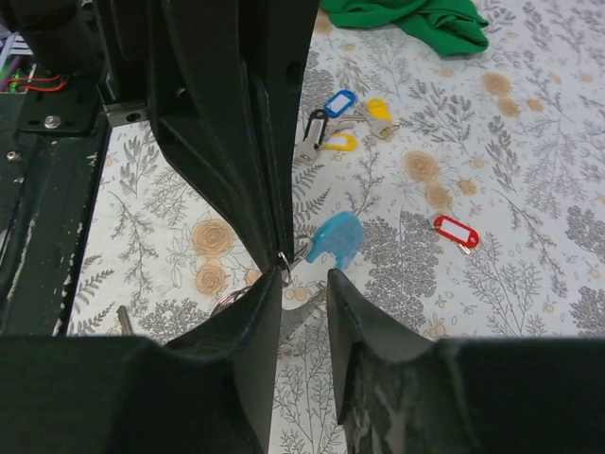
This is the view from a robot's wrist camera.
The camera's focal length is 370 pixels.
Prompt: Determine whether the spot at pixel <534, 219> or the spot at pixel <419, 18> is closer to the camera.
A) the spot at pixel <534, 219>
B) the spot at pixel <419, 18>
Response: A)

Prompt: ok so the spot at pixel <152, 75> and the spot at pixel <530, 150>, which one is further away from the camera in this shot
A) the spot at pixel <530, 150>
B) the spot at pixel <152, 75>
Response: A)

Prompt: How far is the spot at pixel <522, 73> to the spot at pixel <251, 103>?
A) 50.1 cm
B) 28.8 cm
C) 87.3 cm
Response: A)

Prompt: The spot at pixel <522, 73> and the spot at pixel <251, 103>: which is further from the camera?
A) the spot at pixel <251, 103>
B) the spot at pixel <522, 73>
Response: B)

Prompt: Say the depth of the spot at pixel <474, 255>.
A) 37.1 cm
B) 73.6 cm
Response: A)

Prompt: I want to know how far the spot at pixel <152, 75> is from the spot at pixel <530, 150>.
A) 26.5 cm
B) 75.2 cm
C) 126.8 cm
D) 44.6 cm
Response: D)

